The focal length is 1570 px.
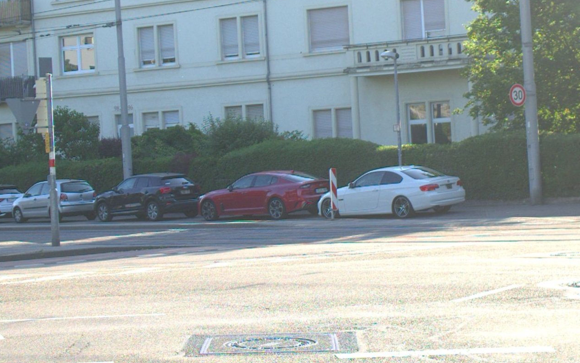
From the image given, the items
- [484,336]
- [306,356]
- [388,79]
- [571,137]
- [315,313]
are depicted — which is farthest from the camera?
[388,79]

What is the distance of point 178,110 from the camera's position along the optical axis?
7220 centimetres

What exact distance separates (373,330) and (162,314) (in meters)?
2.49

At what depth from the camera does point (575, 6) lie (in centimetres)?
4500

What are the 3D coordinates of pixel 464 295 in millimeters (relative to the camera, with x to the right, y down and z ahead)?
(1688, 1089, 15264)

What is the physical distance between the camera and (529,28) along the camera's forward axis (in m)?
49.4

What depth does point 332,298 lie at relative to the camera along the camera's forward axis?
15.6 meters

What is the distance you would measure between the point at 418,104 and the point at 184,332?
54.1 metres

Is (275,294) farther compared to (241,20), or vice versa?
(241,20)

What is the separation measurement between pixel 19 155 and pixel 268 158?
1882 cm

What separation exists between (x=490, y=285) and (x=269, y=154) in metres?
35.3

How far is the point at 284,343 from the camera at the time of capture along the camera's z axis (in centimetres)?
1201

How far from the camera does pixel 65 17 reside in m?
74.8

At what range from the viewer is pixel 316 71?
68560 millimetres

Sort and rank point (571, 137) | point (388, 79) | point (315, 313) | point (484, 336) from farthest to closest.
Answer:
point (388, 79), point (571, 137), point (315, 313), point (484, 336)

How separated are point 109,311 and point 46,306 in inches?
41.7

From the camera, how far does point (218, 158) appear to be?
177ft

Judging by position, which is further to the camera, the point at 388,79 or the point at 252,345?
the point at 388,79

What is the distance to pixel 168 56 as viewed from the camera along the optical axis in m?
72.3

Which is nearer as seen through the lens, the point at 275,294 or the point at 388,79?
the point at 275,294

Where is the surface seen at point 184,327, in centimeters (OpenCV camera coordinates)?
(-88, 122, 1324)

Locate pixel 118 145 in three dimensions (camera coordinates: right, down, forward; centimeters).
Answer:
(-738, -155, 6783)

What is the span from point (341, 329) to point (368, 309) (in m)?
1.64
